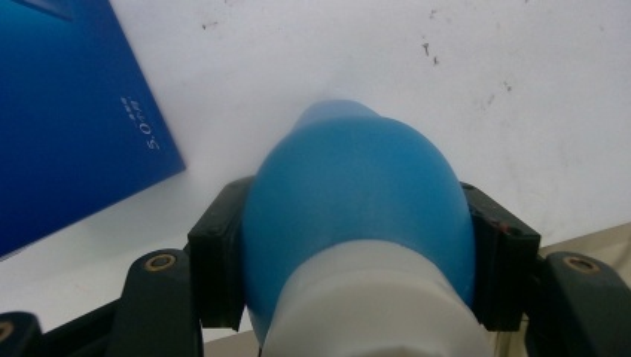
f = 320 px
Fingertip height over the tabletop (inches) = 4.4
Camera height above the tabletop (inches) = 8.7
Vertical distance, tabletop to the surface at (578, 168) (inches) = 0.0
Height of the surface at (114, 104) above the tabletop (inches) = 1.7
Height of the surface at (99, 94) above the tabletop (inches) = 2.0
